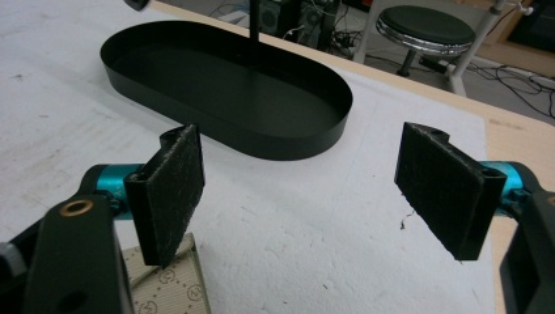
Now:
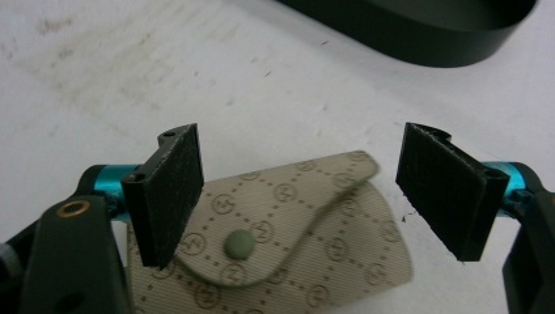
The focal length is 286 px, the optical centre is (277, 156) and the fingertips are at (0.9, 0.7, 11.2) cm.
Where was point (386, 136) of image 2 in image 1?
[232, 218]
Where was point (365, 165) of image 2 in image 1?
[185, 244]
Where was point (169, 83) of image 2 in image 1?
[67, 187]
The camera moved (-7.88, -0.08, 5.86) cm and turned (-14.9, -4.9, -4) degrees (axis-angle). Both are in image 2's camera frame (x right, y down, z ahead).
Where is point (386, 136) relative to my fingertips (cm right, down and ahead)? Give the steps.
In image 1: (232, 218)
Lens distortion: small
With the camera's turn undone = (232, 218) rotated by (14.9, 4.9, 4) degrees = (256, 140)
Disparity in x = 256 − 386 = -130 px
Pixels from centre = 256 − 277 = -21 px
Depth = (focal length × move right − pixels from centre × move ahead) ÷ disparity = (286 × (-7.88) − (-21) × 5.86) ÷ (-130) = (-2253.68 − (-123.06)) ÷ (-130) = -2130.62 ÷ (-130) = 16.4 cm
Right of the camera = (x − centre x) × depth ÷ focal length = (386 − 277) × 16.4 ÷ 286 = 6.3 cm
Down from the camera = (y − centre y) × depth ÷ focal length = (136 − 156) × 16.4 ÷ 286 = -1.1 cm
From the fingertips = (right, down, depth) − fingertips = (6.3, -1.1, 16.4) − (0.9, 0.7, 11.2) = (5.4, -1.8, 5.2) cm
Between the fingers? no
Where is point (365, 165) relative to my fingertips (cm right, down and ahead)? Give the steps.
In image 1: (185, 244)
Lens distortion: small
With the camera's turn undone = (185, 244) rotated by (14.9, 4.9, 4) degrees = (212, 161)
Disparity in x = 212 − 365 = -153 px
Pixels from centre = 212 − 277 = -65 px
Depth = (focal length × move right − pixels from centre × move ahead) ÷ disparity = (286 × (-7.88) − (-65) × 5.86) ÷ (-153) = (-2253.68 − (-380.9)) ÷ (-153) = -1872.78 ÷ (-153) = 12.2 cm
Right of the camera = (x − centre x) × depth ÷ focal length = (365 − 277) × 12.2 ÷ 286 = 3.8 cm
Down from the camera = (y − centre y) × depth ÷ focal length = (165 − 156) × 12.2 ÷ 286 = 0.4 cm
From the fingertips = (right, down, depth) − fingertips = (3.8, 0.4, 12.2) − (0.9, 0.7, 11.2) = (2.9, -0.3, 1.0) cm
Between the fingers? maybe
